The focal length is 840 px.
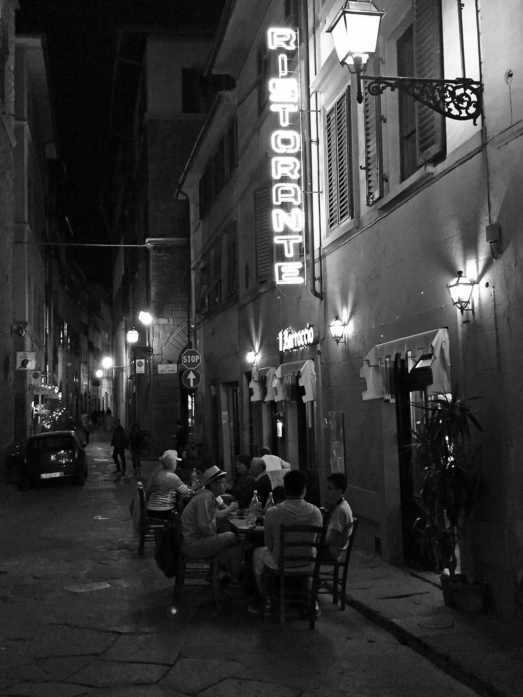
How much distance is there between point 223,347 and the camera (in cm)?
2321

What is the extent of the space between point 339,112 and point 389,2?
2.30 m

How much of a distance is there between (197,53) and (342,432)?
25618 millimetres

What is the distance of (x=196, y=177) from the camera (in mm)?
28230

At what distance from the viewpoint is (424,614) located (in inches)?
311

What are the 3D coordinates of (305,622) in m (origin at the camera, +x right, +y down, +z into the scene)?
(0.42, 2.62, 8.11)

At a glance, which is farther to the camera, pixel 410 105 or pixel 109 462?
pixel 109 462

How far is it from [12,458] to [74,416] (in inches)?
1554

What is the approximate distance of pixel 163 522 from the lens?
38.7 feet

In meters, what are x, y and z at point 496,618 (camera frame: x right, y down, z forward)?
(2.13, 2.45, 7.66)

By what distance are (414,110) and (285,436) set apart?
329 inches

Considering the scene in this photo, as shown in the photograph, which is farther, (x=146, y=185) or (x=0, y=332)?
(x=146, y=185)

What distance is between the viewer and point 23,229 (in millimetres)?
29836

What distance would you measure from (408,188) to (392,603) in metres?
4.64

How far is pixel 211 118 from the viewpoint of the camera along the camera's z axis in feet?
75.0

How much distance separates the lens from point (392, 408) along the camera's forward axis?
1074 cm

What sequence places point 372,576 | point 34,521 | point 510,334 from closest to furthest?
point 510,334 → point 372,576 → point 34,521

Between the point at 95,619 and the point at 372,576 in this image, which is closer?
the point at 95,619

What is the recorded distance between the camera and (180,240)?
111 ft

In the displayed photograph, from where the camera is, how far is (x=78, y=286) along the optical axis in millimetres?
69554

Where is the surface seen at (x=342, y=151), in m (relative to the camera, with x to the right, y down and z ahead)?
(1.21, -2.94, 12.46)

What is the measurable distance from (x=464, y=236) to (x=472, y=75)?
5.16ft

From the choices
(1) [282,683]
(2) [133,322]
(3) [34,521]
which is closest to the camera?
(1) [282,683]
